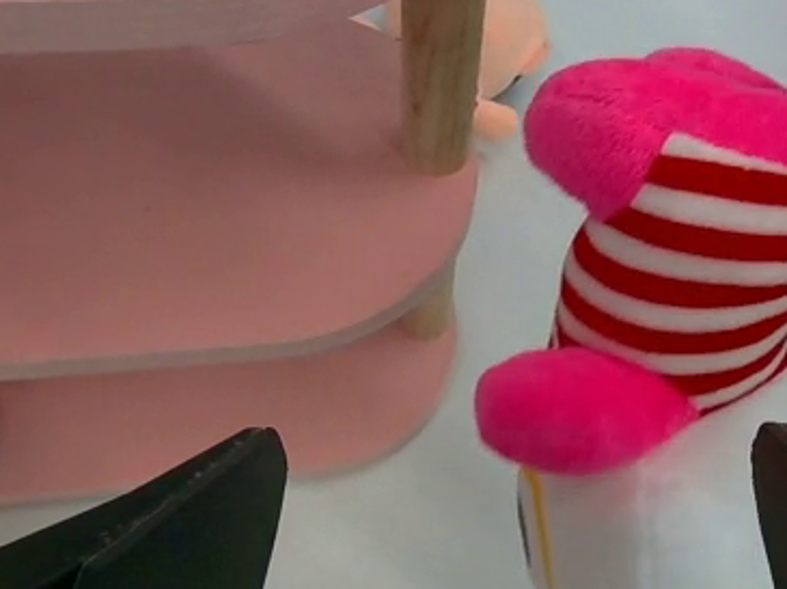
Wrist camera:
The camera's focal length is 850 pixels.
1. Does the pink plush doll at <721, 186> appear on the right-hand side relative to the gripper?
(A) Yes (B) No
A
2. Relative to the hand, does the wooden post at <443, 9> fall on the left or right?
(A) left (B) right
A
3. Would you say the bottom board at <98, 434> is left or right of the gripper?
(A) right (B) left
B
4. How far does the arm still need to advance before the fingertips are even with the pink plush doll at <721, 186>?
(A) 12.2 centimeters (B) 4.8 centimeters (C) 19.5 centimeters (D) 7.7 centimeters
B
